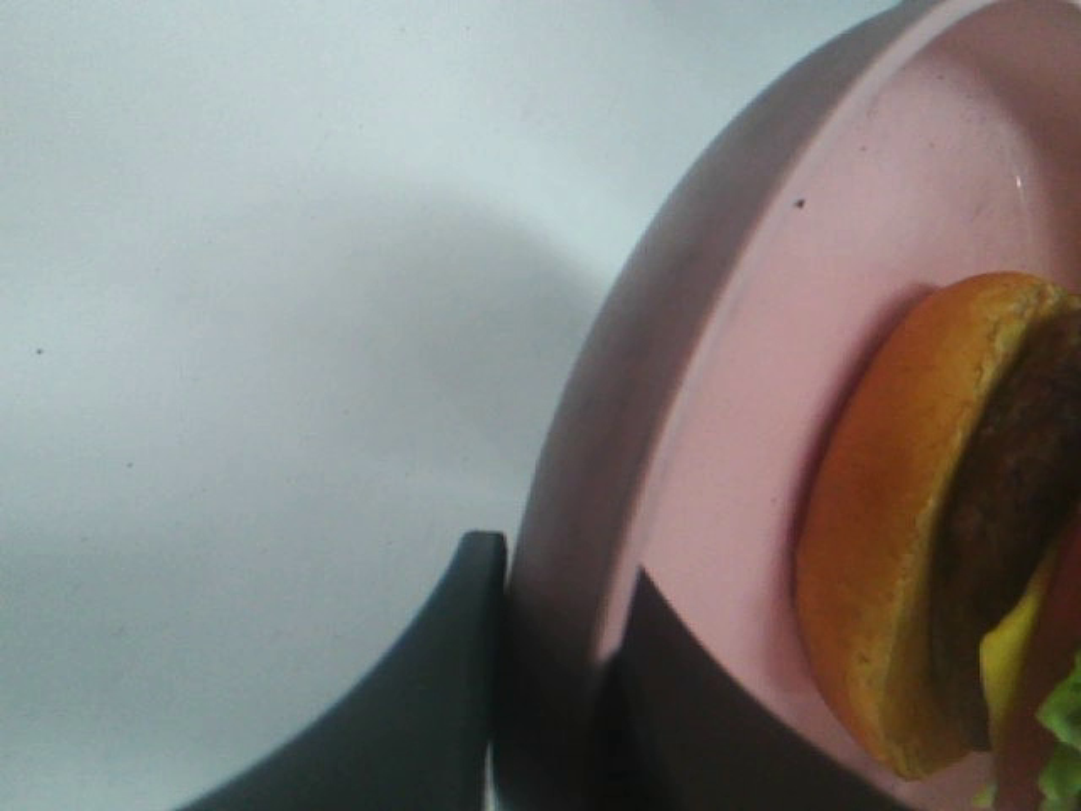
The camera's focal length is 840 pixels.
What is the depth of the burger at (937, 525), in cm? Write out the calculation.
Real size: about 8.5 cm
Edges: (937, 289), (937, 771)
Size in the image = 771 - 289 = 482 px
Distance = focal length * real size / size in the image = 840 * 8.5 / 482 = 14.8 cm
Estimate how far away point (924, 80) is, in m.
0.14
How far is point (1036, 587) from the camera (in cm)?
13.0
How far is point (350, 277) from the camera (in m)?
0.26
